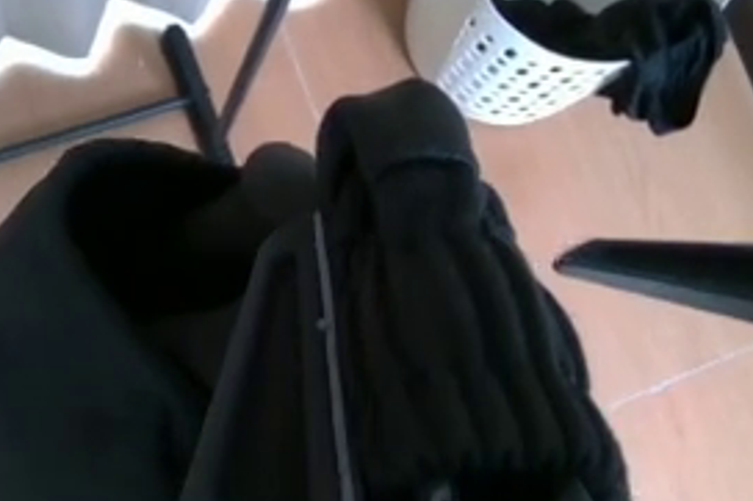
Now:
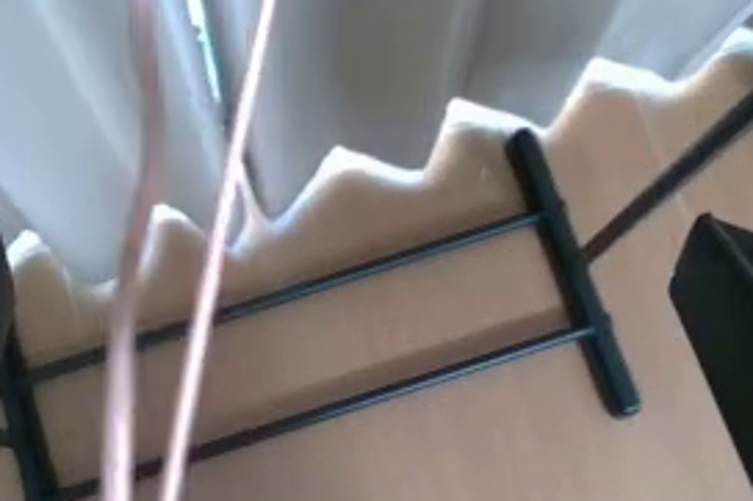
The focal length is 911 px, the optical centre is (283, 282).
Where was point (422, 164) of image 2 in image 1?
[84, 54]
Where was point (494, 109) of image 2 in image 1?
[147, 6]
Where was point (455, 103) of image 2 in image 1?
[113, 1]
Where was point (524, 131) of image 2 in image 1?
[174, 27]
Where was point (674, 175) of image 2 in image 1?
[255, 40]
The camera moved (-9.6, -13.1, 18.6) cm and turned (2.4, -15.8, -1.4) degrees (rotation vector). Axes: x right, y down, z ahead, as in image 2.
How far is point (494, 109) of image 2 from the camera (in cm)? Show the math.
Match in image 1: (147, 6)
Lens distortion: small
Corrected for the turn = (147, 6) rotated by (-2.4, 15.8, 1.4) degrees = (406, 48)
Parallax in x = 406 - 494 = -88 px
Pixels from centre = 406 - 283 = 123 px
Depth = (focal length * move right - pixels from centre * move ahead) / parallax = (911 * (-9.6) - 123 * 18.6) / (-88) = (-8745.6 - 2287.8) / (-88) = -11033.4 / (-88) = 125.4 cm
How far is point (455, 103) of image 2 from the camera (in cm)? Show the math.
Match in image 1: (113, 1)
Lens distortion: small
Corrected for the turn = (113, 1) rotated by (-2.4, 15.8, 1.4) degrees = (373, 45)
Parallax in x = 373 - 455 = -82 px
Pixels from centre = 373 - 283 = 90 px
Depth = (focal length * move right - pixels from centre * move ahead) / parallax = (911 * (-9.6) - 90 * 18.6) / (-82) = (-8745.6 - 1674) / (-82) = -10419.6 / (-82) = 127.1 cm
